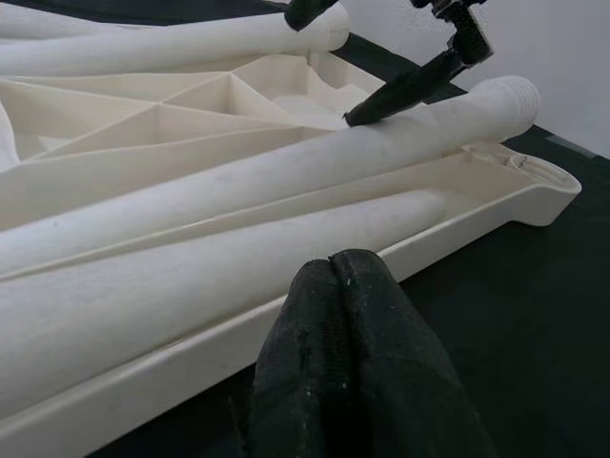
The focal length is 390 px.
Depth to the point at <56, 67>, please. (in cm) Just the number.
26.1
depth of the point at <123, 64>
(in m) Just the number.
0.287
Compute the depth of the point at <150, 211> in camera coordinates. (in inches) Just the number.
6.6
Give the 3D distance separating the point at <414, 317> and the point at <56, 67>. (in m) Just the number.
0.297
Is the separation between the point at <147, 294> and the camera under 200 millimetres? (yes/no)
Yes.
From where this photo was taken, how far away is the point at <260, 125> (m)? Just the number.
0.246
